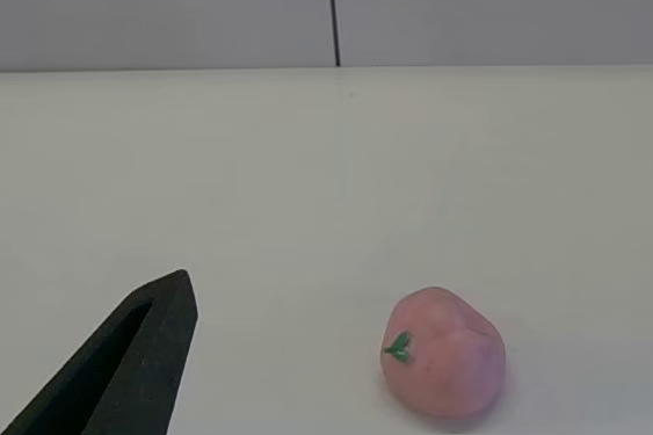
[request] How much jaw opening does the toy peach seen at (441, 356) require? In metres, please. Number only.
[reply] 0.054
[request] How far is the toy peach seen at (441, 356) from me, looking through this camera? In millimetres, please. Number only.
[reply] 310
